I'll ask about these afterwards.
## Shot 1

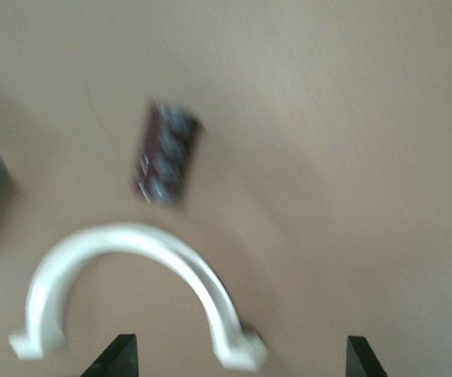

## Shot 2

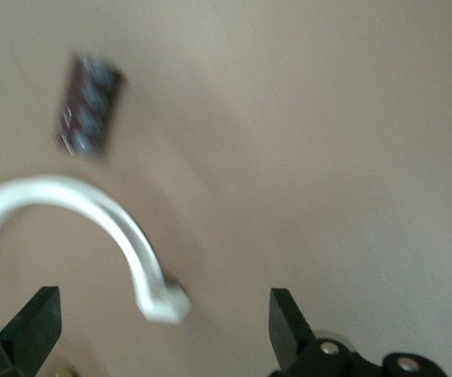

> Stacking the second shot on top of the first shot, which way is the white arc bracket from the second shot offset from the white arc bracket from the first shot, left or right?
left
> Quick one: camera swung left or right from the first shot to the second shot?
right
